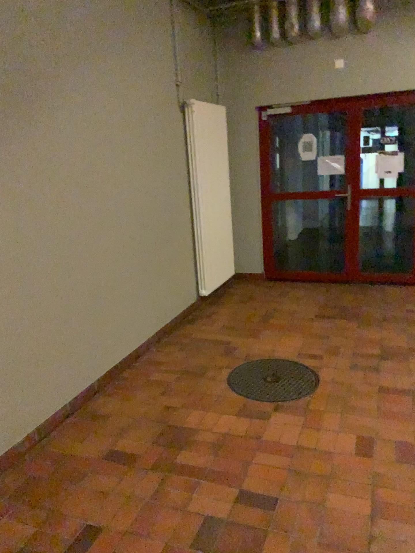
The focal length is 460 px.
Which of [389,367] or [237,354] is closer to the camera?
[389,367]

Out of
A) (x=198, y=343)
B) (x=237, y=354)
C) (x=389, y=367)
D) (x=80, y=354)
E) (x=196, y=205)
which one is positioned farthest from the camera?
(x=196, y=205)

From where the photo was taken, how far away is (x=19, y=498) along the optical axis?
2275 millimetres

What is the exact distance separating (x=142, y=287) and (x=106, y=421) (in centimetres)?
134

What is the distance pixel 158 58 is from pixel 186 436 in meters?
3.18

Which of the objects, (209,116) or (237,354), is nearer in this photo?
(237,354)

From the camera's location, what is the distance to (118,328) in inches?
143

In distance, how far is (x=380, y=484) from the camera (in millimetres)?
2215

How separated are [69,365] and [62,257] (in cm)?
72

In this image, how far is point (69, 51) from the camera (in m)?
2.95

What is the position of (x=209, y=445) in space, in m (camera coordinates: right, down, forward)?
(0.02, 0.99, 2.61)

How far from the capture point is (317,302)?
482cm

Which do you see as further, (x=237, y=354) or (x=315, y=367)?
(x=237, y=354)

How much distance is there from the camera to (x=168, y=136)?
4359mm

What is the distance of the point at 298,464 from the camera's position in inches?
93.9

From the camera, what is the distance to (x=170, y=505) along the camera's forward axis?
2176 millimetres

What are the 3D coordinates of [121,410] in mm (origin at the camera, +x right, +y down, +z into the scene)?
(-562, 921, 3021)

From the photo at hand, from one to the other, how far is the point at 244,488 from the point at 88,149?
2.35 metres

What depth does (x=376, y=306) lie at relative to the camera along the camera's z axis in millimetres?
4613

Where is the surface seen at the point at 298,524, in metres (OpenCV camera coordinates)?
(0.40, 1.11, 2.00)

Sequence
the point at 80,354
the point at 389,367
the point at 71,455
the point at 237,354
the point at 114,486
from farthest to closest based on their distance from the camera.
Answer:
the point at 237,354 > the point at 389,367 > the point at 80,354 > the point at 71,455 > the point at 114,486

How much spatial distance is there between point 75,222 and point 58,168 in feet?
1.23

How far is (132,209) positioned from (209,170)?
1.45 m
